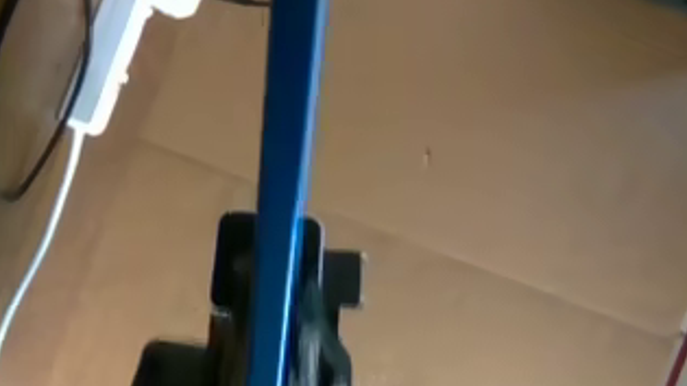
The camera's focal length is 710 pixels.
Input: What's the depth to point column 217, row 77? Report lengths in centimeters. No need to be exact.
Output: 94
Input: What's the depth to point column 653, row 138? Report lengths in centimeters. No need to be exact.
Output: 97
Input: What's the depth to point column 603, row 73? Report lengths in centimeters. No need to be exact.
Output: 96
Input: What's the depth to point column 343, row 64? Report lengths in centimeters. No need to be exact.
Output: 94
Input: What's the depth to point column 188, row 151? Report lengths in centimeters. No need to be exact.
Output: 94
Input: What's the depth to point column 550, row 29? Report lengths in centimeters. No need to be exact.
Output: 95
